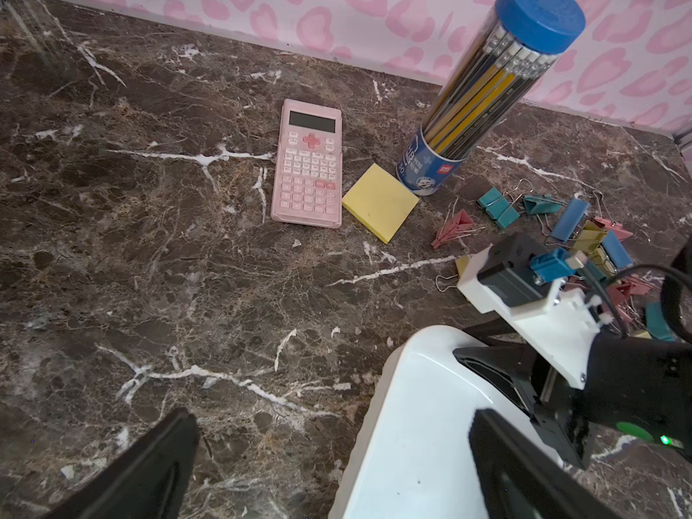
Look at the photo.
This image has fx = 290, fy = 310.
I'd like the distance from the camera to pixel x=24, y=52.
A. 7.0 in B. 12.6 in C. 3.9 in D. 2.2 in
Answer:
B. 12.6 in
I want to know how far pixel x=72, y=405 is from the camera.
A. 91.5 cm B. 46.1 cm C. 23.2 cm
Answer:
C. 23.2 cm
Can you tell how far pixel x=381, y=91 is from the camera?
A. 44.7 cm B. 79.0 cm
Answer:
A. 44.7 cm
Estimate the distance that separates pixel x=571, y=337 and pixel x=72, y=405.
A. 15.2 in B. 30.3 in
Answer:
A. 15.2 in
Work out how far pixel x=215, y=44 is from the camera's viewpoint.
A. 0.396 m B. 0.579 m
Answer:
A. 0.396 m
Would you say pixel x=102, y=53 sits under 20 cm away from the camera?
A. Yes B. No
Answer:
B. No
